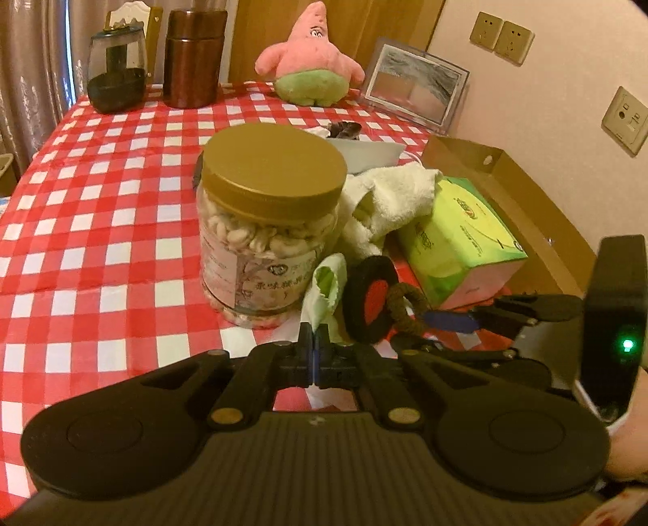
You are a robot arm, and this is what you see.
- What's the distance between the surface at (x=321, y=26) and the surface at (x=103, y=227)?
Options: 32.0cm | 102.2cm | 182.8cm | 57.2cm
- 57.2cm
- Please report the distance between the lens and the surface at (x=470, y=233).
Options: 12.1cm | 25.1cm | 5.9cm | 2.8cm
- 25.1cm
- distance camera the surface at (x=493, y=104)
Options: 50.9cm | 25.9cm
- 50.9cm
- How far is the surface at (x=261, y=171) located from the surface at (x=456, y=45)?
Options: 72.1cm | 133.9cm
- 72.1cm
